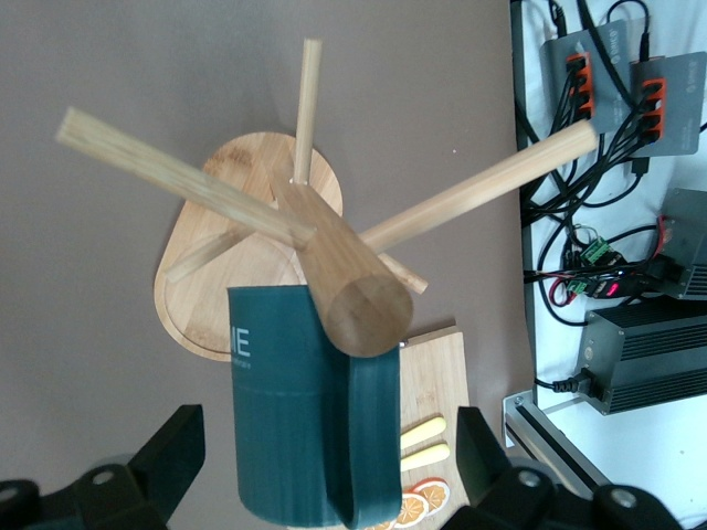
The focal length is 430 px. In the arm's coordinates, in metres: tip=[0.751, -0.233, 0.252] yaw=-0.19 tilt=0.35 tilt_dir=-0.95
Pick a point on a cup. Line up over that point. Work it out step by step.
Cup: pixel (315, 407)
Going straight down, the gripper lands at: (330, 431)
Gap right in the picture ≈ -0.006 m
Gap up in the picture ≈ 0.014 m
Picture right, in the arm's axes = (cos(yaw), sin(yaw)) = (cos(-0.19), sin(-0.19)) = (0.982, -0.189)
Picture up, in the arm's axes = (-sin(yaw), cos(yaw)) = (0.189, 0.982)
Move = gap right × picture right + gap up × picture up = -0.006 × (0.982, -0.189) + 0.014 × (0.189, 0.982) = (-0.003, 0.015) m
Target = tip + move = (0.751, -0.233) + (-0.003, 0.015) = (0.748, -0.218) m
Distance to move = √((-0.003)² + 0.015²) = 0.015 m
Lined up before moving (within 0.02 m)? 0.015 < 0.02, so yes
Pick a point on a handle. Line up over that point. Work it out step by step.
Handle: pixel (435, 453)
Going straight down, the gripper lands at: (330, 431)
Gap right in the picture ≈ 0.162 m
Gap up in the picture ≈ -0.254 m
Picture right, in the arm's axes = (cos(yaw), sin(yaw)) = (cos(-0.19), sin(-0.19)) = (0.982, -0.189)
Picture up, in the arm's axes = (-sin(yaw), cos(yaw)) = (0.189, 0.982)
Move = gap right × picture right + gap up × picture up = 0.162 × (0.982, -0.189) + (-0.254) × (0.189, 0.982) = (0.111, -0.280) m
Target = tip + move = (0.751, -0.233) + (0.111, -0.280) = (0.862, -0.513) m
Distance to move = √(0.111² + (-0.280)²) = 0.301 m
Lined up before moving (within 0.02 m)? 0.301 ≥ 0.02, so no
